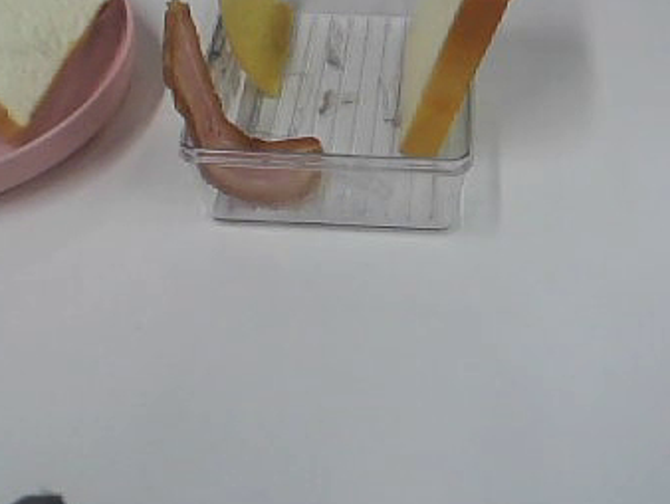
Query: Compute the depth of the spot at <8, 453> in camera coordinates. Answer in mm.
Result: 404 mm
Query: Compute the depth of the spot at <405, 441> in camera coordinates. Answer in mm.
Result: 397 mm
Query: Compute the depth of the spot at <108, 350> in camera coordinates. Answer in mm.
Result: 437 mm
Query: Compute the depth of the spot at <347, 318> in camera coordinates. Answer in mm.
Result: 441 mm
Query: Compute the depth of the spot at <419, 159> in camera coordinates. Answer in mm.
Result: 445 mm
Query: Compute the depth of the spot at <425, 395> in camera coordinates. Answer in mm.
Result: 411 mm
